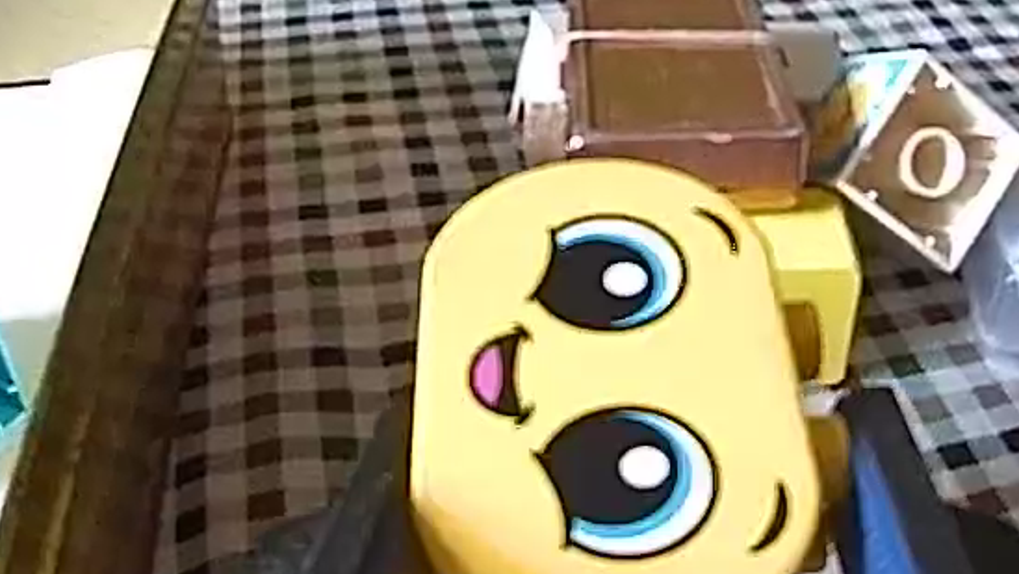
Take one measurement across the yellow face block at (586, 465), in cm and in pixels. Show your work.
True size ≈ 3.7 cm
Endpoints: (413, 505), (800, 416)
Size in pixels = √((800 - 413)² + (505 - 416)²) = 397 px
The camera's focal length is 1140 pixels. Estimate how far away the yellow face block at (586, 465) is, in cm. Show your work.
Distance from the camera = focal length × true size / size in pixels = 1140 × 3.7 / 397 = 10.6 cm
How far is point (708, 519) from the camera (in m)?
0.097
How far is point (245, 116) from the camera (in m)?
0.278
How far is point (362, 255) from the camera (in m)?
0.235
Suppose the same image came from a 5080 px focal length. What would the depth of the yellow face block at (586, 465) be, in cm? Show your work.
Distance from the camera = focal length × true size / size in pixels = 5080 × 3.7 / 397 = 47.3 cm
